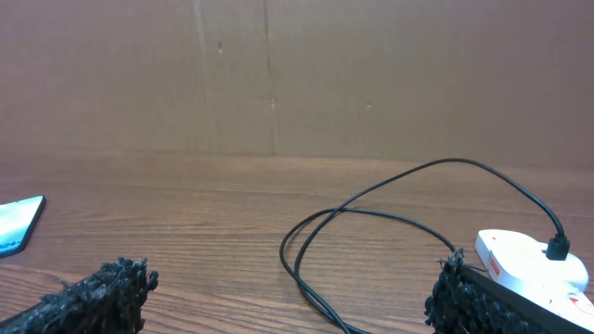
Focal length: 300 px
How far away from the fingertips is the white adapter? Round it.
0.27 m

